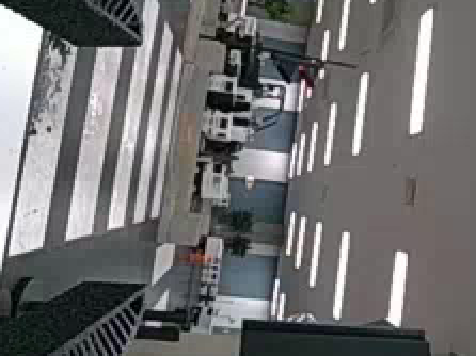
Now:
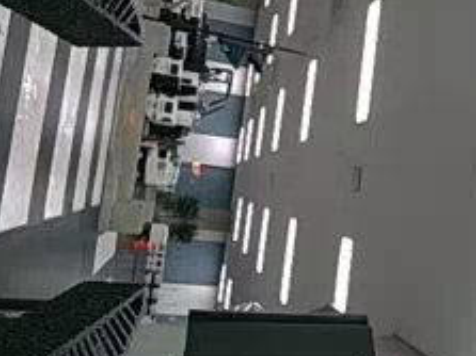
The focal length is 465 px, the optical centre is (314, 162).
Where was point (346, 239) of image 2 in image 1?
[401, 254]
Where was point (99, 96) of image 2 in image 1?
[158, 113]
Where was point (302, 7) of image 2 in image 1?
[353, 21]
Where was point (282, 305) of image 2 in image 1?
[335, 320]
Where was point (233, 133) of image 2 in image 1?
[286, 148]
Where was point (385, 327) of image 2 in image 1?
[442, 345]
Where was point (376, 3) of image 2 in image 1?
[429, 13]
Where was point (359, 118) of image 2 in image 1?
[413, 129]
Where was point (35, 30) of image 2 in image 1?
[100, 51]
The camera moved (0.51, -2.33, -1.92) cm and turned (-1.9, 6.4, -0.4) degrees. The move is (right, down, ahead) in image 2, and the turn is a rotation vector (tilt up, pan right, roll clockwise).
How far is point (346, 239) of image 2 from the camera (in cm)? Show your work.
Same point in image 1: (401, 254)
Lens distortion: small
Corrected for the turn = (401, 254) rotated by (1.9, -6.4, 0.4) degrees = (347, 237)
Shift in y = 237 − 239 = -2 px, too small to triangulate
Depth ≈ 461.4 cm
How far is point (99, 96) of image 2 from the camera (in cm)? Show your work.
Same point in image 1: (158, 113)
Lens distortion: small
Corrected for the turn = (158, 113) rotated by (1.9, -6.4, 0.4) degrees = (97, 93)
Shift in y = 93 − 96 = -3 px, too small to triangulate
Depth ≈ 513.3 cm
